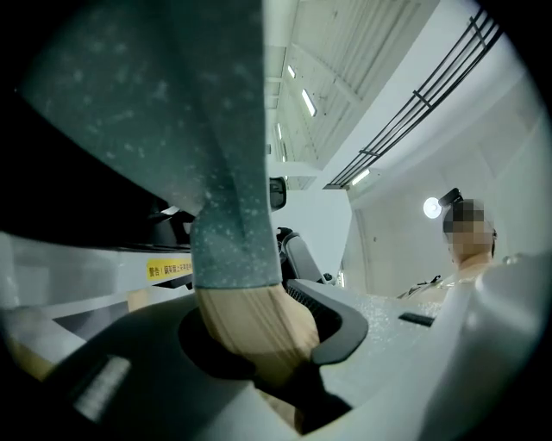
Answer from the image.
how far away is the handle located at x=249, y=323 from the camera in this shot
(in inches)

2.0in, roughly.

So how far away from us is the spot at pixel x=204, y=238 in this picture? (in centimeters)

Roughly 6.3cm.

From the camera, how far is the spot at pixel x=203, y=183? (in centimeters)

The depth is 6.4cm.

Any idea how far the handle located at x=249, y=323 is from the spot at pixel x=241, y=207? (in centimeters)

About 5.8cm.

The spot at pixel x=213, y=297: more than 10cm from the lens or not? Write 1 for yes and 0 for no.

0

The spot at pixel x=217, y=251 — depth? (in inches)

I'd estimate 2.4in.

